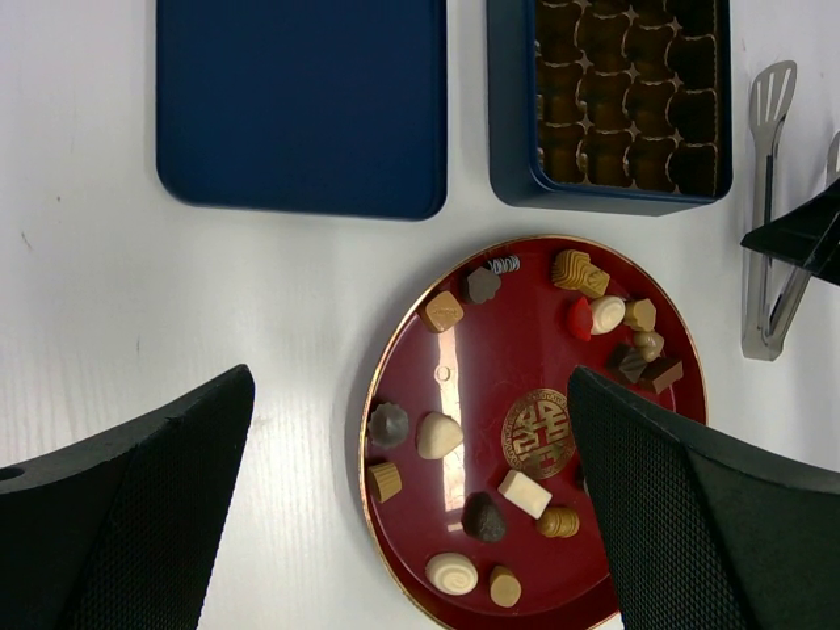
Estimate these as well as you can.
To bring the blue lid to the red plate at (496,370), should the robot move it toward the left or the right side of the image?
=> right
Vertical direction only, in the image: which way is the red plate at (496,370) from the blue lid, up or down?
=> down
